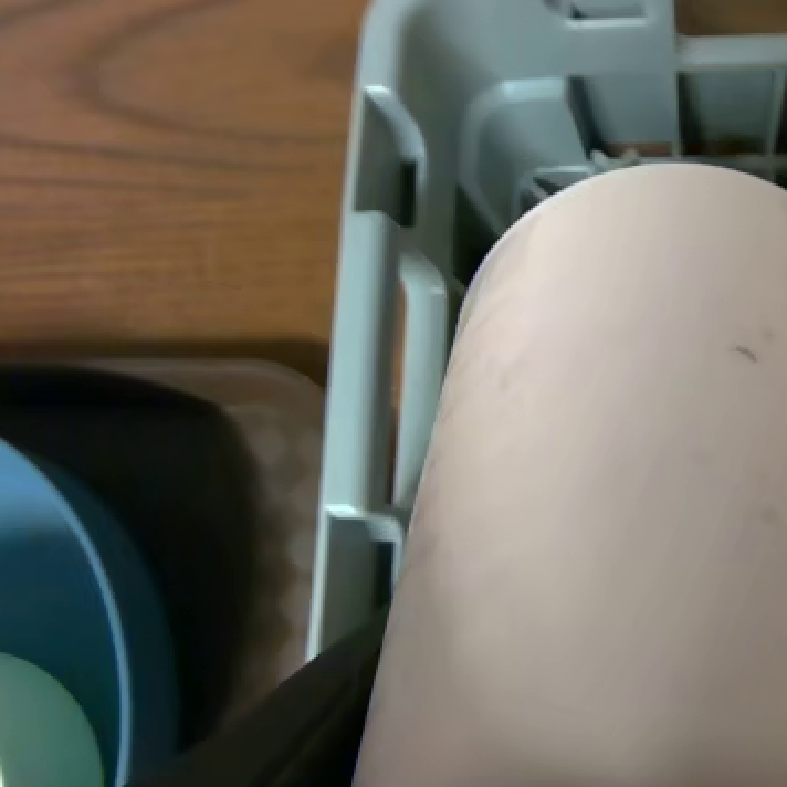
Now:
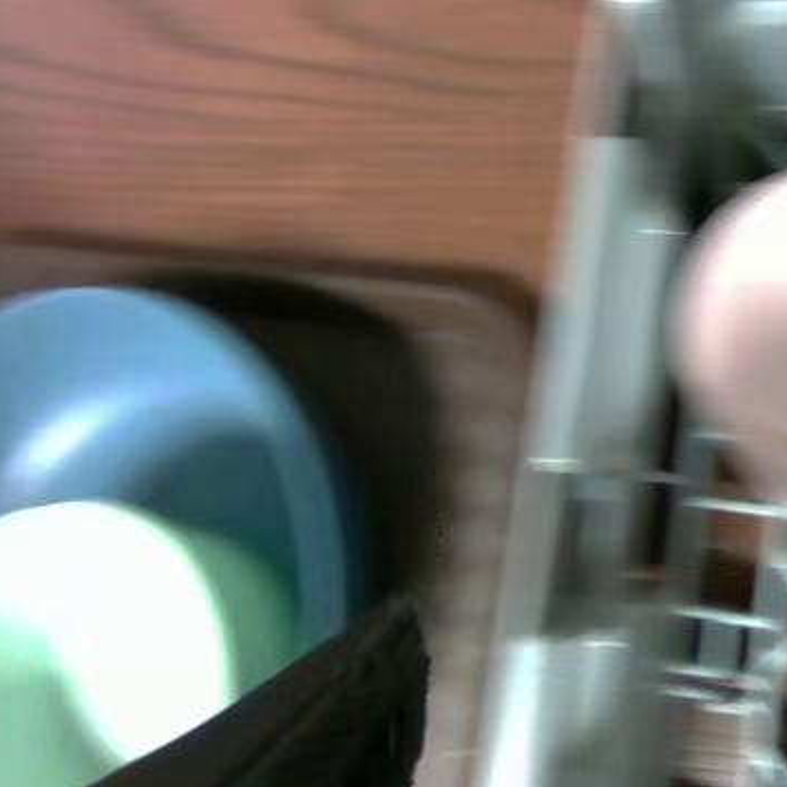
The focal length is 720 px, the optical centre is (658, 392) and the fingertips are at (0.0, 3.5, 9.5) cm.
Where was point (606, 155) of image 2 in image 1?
[365, 229]
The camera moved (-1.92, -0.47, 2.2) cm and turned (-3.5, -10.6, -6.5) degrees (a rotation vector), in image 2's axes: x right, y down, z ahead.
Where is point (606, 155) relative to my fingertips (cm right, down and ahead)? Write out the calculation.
Match in image 1: (365, 229)
Lens distortion: small
Corrected for the turn = (365, 229) rotated by (3.5, 10.6, 6.5) degrees = (529, 168)
Disparity in x = 529 - 606 = -77 px
Pixels from centre = 529 - 658 = -129 px
Depth = (focal length * move right - pixels from centre * move ahead) / disparity = (720 * (-1.92) - (-129) * 2.2) / (-77) = (-1382.4 - (-283.8)) / (-77) = -1098.6 / (-77) = 14.3 cm
Right of the camera = (x - centre x) * depth / focal length = (606 - 658) * 14.3 / 720 = -1.0 cm
Down from the camera = (y - centre y) * depth / focal length = (155 - 392) * 14.3 / 720 = -4.7 cm
From the fingertips = (right, down, depth) - fingertips = (-1.0, -4.7, 14.3) - (0.0, 3.5, 9.5) = (-1.0, -8.2, 4.8) cm
Would closing now pinch that exact spot? no
